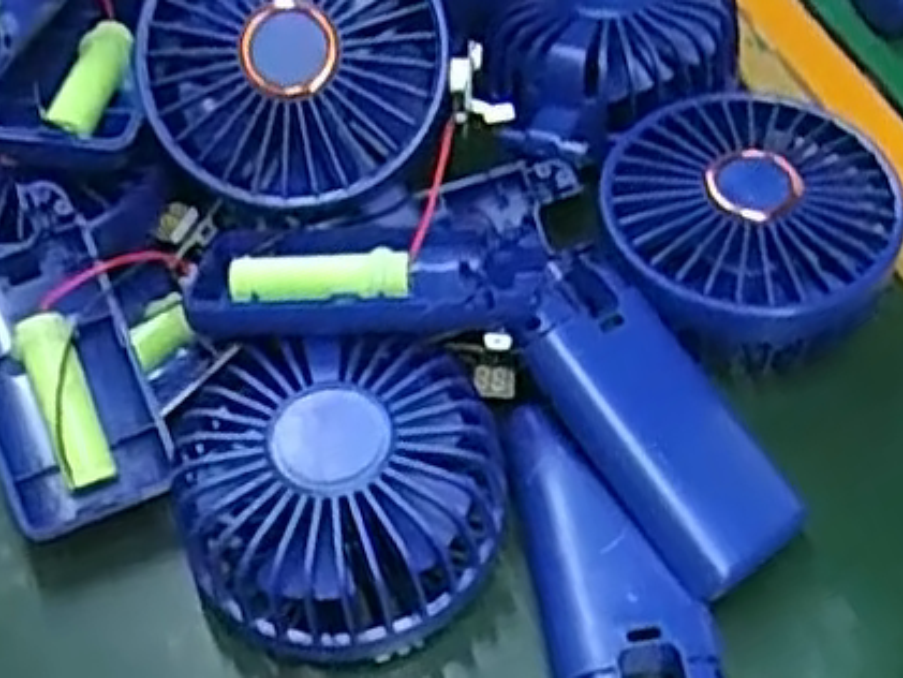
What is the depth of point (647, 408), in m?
0.326
